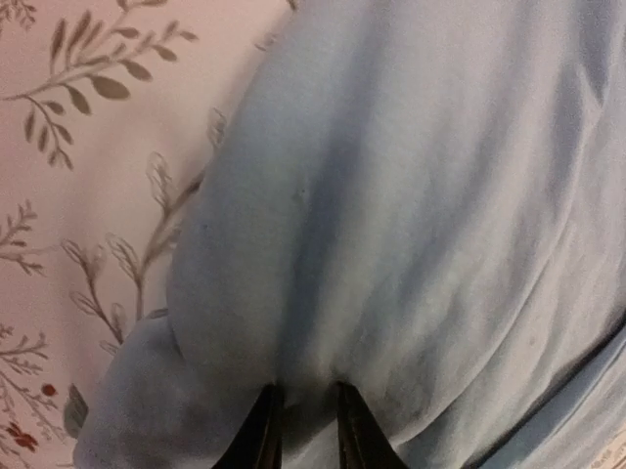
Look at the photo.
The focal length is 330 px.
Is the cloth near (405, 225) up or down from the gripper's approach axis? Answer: up
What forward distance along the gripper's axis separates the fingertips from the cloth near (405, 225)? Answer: 1.3 centimeters
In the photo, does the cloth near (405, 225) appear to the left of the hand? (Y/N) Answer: N
